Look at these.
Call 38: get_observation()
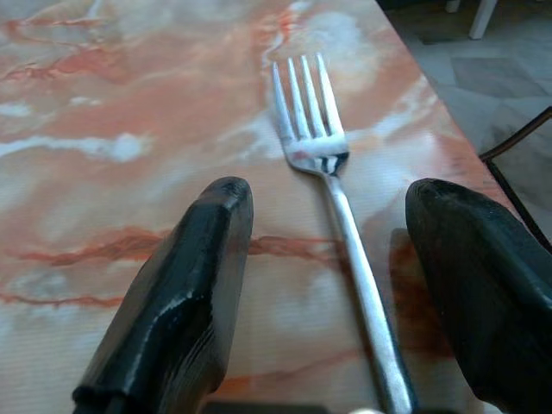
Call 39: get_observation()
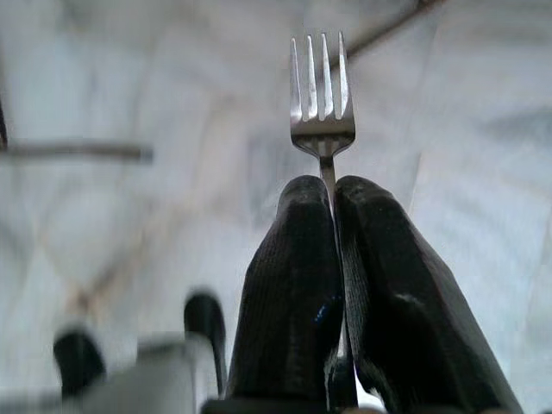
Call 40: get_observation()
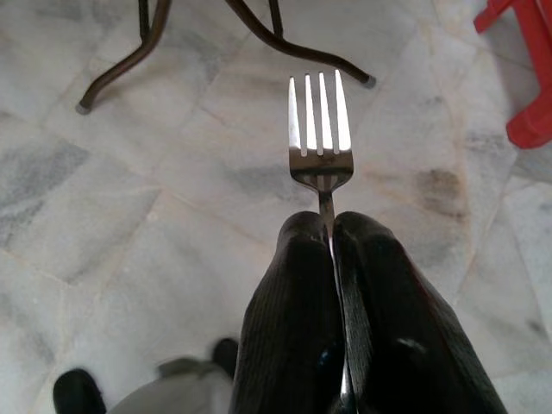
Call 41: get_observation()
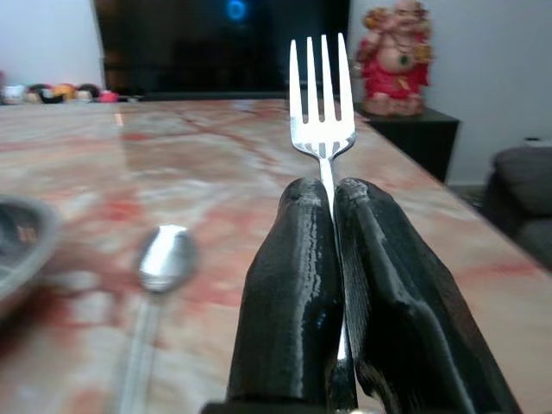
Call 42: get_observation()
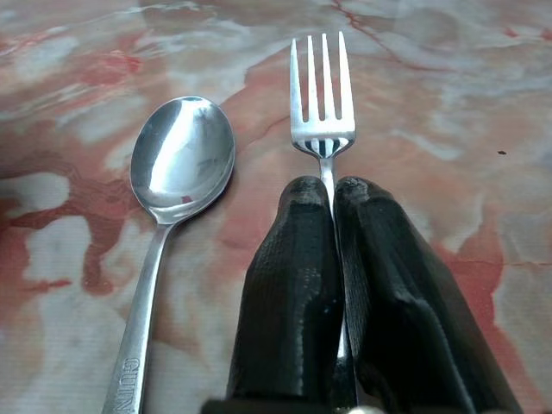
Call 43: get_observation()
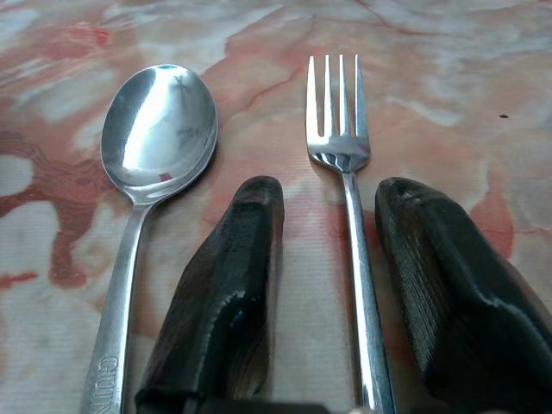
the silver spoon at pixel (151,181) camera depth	11 cm
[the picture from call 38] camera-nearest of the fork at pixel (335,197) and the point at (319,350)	The point at (319,350)
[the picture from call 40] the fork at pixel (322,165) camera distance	12 cm
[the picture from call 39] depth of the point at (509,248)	67 cm
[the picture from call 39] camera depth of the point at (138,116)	76 cm
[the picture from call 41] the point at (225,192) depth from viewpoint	39 cm
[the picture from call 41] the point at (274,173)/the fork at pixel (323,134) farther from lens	The point at (274,173)
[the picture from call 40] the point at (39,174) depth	74 cm
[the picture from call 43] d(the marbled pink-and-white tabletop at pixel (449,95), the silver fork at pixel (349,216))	9 cm
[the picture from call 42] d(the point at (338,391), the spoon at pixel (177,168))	9 cm
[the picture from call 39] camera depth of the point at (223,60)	81 cm
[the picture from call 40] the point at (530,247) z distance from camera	69 cm
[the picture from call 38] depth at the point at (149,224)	11 cm
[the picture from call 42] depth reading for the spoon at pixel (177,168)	13 cm
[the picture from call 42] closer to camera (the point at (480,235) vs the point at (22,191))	The point at (480,235)
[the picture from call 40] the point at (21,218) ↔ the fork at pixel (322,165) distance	79 cm
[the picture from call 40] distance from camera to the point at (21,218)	71 cm
